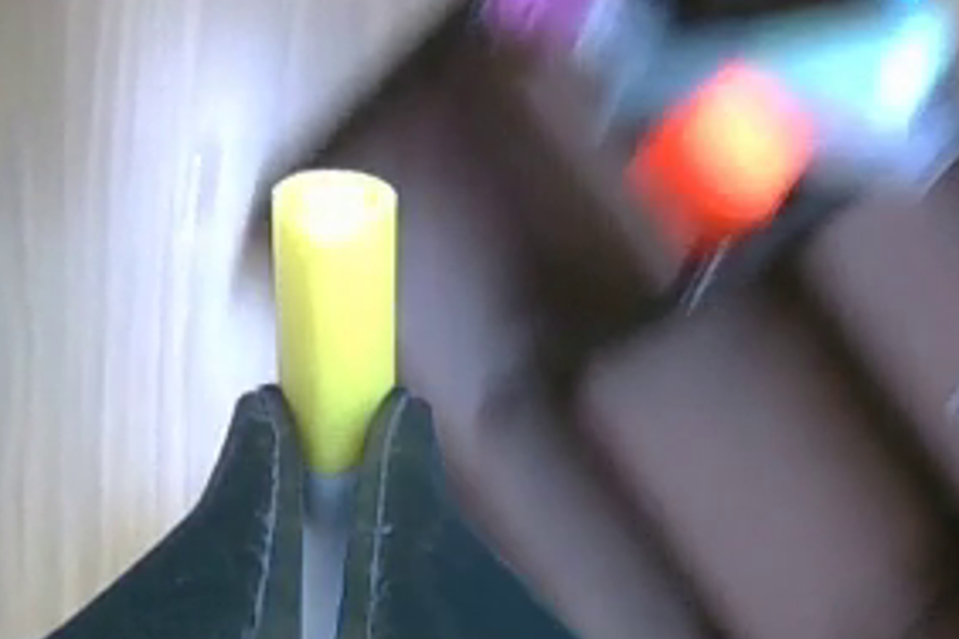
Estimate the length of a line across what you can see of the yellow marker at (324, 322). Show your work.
Real size ≈ 1.1 cm
Edges: (277, 322), (392, 322)
Size in pixels = 392 − 277 = 115 px
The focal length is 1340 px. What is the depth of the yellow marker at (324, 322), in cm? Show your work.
Depth = focal length × real size ÷ size in pixels = 1340 × 1.1 ÷ 115 = 12.8 cm
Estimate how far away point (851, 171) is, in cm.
27.7
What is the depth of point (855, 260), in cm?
29.0
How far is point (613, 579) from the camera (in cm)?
34.6
